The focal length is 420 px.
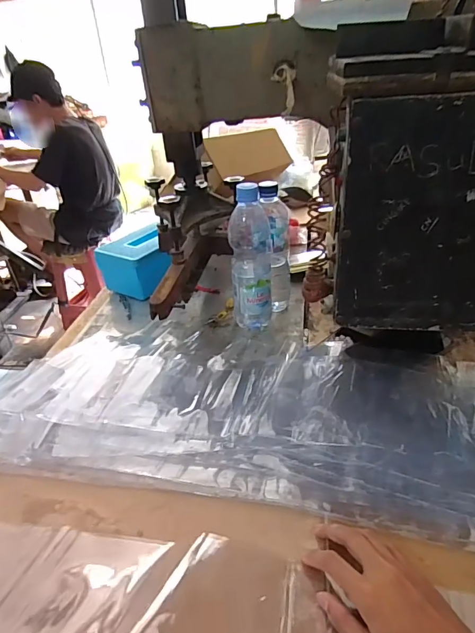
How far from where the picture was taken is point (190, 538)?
1.332 ft

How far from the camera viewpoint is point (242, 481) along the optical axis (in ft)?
1.49

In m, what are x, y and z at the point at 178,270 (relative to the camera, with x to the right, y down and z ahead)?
(-0.095, -0.074, 0.673)

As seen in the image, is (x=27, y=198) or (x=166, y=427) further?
(x=27, y=198)

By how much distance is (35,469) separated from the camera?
0.50 m

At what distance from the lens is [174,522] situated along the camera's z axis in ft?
1.40

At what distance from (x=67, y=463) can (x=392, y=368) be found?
1.410ft

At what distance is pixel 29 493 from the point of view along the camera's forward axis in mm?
473

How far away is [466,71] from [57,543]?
575 mm

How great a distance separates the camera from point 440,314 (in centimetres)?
48.3

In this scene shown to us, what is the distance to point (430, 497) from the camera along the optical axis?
413 mm

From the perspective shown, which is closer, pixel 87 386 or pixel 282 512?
pixel 282 512

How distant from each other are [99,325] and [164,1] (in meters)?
0.52

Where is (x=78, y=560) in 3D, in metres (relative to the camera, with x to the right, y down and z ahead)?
(-0.151, 0.232, 0.397)

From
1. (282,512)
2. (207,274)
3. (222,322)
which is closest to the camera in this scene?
(282,512)

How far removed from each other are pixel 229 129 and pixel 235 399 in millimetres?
1329

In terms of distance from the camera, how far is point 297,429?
49.6 centimetres

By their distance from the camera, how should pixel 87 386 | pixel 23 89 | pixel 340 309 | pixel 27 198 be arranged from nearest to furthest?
pixel 340 309 < pixel 87 386 < pixel 23 89 < pixel 27 198

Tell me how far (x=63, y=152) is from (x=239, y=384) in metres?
1.67

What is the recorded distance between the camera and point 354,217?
1.443 feet

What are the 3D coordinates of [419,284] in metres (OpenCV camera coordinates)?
(0.202, -0.035, 0.464)

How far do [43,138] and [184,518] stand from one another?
1.86m

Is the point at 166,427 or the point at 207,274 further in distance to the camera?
the point at 207,274
